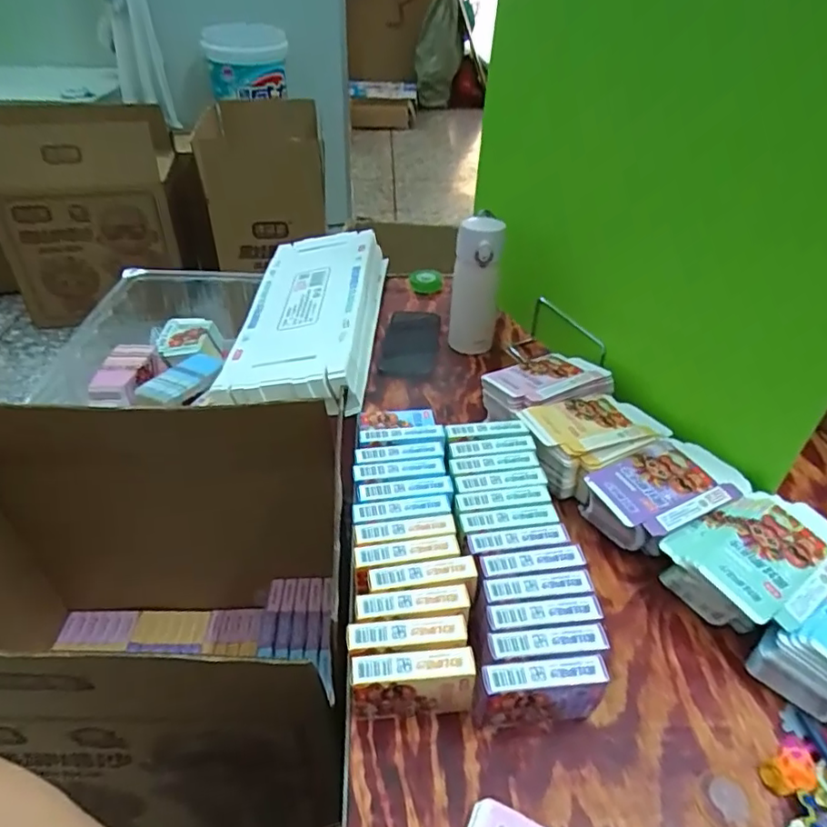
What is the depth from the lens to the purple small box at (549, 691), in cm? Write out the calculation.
Edges: (475, 697), (608, 685)
Physical span across the view: about 10.2 cm
Apparent span = sqrt((608 - 475)^2 + (697 - 685)^2) = 134 px
Focal length: about 580 px
Distance = focal length * physical span / apparent span = 580 * 10.2 / 134 = 44.1 cm
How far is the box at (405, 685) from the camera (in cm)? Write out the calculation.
Edges: (351, 689), (476, 678)
Physical span across the view: about 9.7 cm
Apparent span = sqrt((476 - 351)^2 + (689 - 678)^2) = 125 px
Distance = focal length * physical span / apparent span = 580 * 9.7 / 125 = 45.0 cm
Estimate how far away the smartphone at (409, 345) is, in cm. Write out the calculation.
Edges: (409, 311), (409, 379)
Physical span across the view: about 10.2 cm
Apparent span = 379 - 311 = 68 px
Distance = focal length * physical span / apparent span = 580 * 10.2 / 68 = 87.0 cm
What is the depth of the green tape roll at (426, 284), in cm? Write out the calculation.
Edges: (408, 281), (443, 281)
Physical span across the view: about 5.9 cm
Apparent span = 443 - 408 = 35 px
Distance = focal length * physical span / apparent span = 580 * 5.9 / 35 = 97.8 cm
